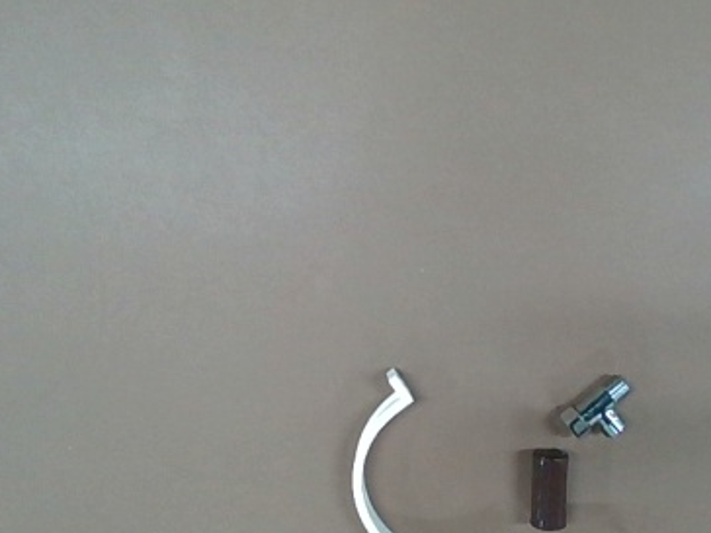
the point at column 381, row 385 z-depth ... 24.0 in
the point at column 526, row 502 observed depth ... 23.8 in
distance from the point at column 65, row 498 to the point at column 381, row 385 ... 10.7 in
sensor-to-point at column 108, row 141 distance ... 24.1 in
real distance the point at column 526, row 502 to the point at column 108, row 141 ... 17.3 in
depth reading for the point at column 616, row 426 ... 22.8 in
